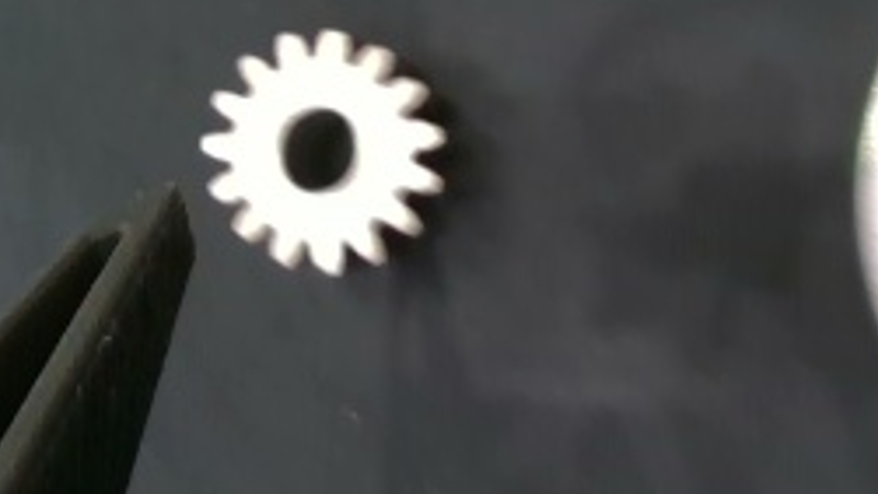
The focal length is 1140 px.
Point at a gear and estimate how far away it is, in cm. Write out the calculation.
Position in the image: (327, 78)
Opposite edges: (266, 235), (391, 58)
Span in pixels = sqrt((391 - 266)^2 + (235 - 58)^2) = 217 px
Actual span: about 3.8 cm
Distance = focal length * actual span / span in pixels = 1140 * 3.8 / 217 = 20.0 cm
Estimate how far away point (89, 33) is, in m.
0.227
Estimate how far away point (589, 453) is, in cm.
21.9
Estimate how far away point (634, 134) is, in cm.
21.3
